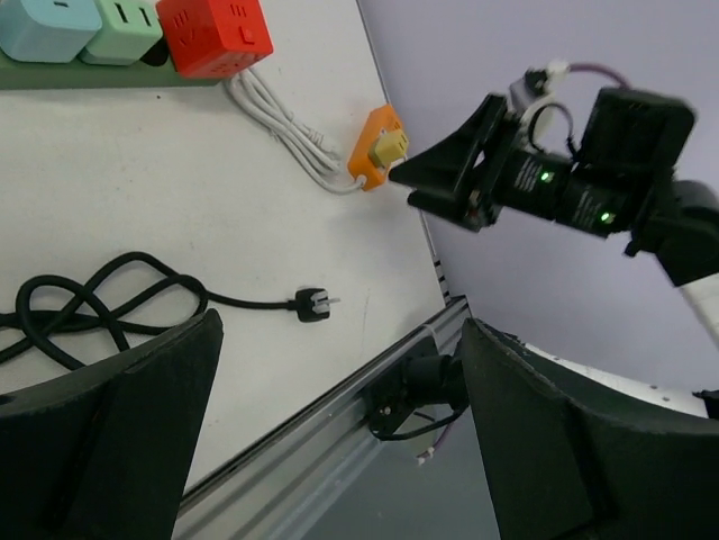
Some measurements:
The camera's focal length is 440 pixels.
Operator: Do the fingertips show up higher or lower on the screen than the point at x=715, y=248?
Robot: lower
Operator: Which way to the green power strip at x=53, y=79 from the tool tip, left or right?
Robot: left
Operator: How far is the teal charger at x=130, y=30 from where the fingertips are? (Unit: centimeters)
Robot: 26.6 cm
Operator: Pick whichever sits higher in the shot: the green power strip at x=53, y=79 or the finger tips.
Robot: the green power strip at x=53, y=79
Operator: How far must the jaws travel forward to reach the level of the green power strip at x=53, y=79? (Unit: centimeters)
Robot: 20.7 cm
